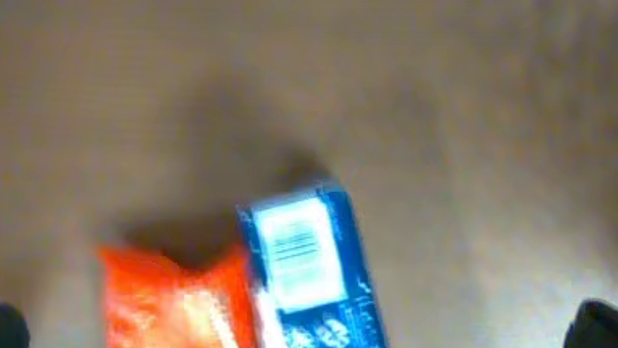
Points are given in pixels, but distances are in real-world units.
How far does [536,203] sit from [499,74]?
81mm

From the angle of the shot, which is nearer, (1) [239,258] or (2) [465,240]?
(1) [239,258]

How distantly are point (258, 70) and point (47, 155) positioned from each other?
14.1 cm

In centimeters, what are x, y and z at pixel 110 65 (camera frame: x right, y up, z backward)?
(-12.3, 6.8, -32.2)

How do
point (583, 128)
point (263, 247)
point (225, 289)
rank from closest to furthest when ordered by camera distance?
point (263, 247) < point (225, 289) < point (583, 128)

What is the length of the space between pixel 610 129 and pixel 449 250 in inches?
4.85

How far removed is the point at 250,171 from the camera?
32.0 cm

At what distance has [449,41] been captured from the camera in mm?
317

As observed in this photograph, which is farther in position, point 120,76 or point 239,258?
point 120,76

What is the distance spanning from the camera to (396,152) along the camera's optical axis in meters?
0.318

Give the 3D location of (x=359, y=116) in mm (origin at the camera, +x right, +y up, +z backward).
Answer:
(30, 35, -318)

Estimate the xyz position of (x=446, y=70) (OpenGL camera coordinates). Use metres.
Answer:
(0.084, 0.064, -0.317)

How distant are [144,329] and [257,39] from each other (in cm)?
25.8

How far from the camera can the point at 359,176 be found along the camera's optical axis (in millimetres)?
318

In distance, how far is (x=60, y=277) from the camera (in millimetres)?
323

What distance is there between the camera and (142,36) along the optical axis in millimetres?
322

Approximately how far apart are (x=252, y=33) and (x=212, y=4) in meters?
0.031

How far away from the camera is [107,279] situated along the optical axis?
0.322m

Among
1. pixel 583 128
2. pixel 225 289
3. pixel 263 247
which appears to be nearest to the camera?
pixel 263 247

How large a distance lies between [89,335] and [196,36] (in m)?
0.194

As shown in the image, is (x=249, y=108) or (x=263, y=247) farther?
(x=249, y=108)

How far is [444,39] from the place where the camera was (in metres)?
0.317

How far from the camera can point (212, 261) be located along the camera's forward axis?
32.0cm
